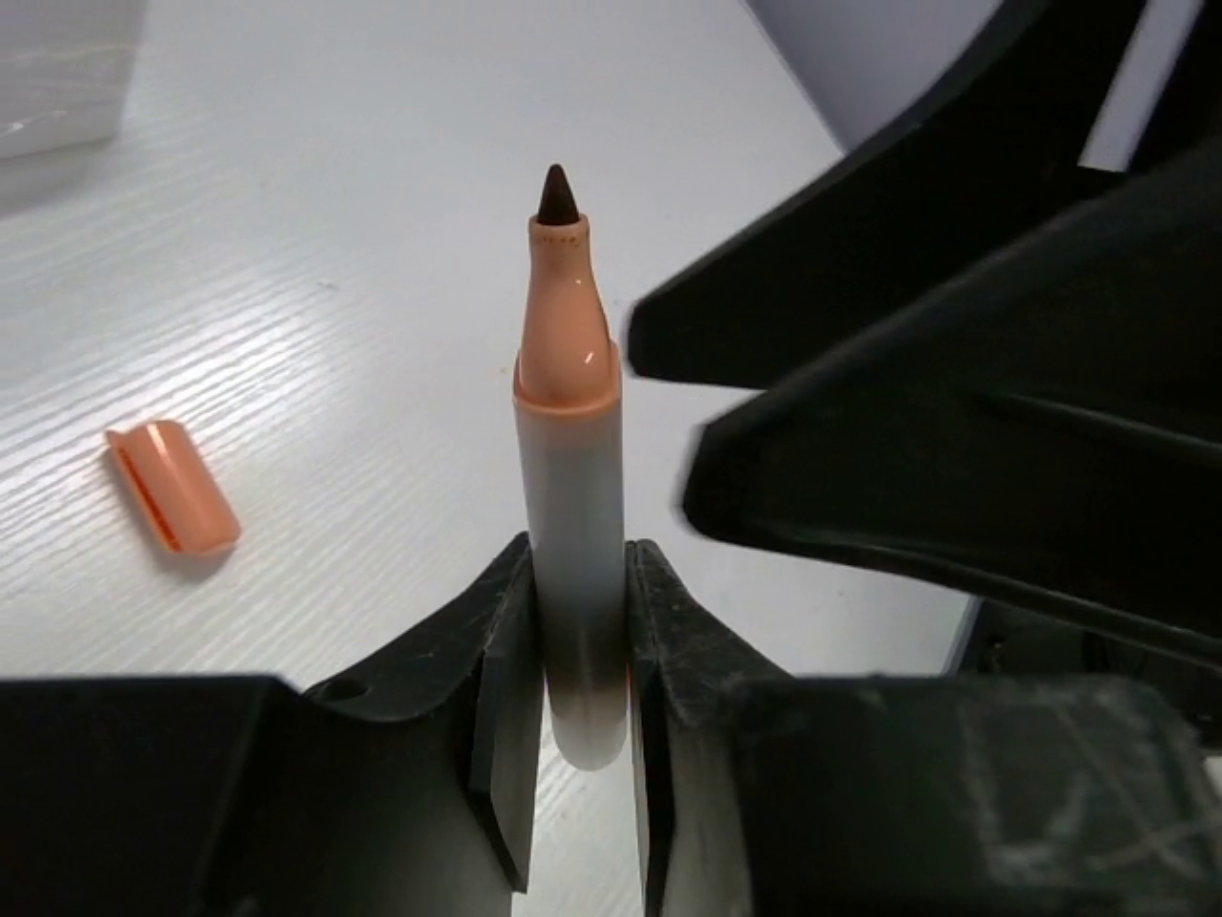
What is the maximum extent of the orange cap at pixel <167, 476>, in mm? 42
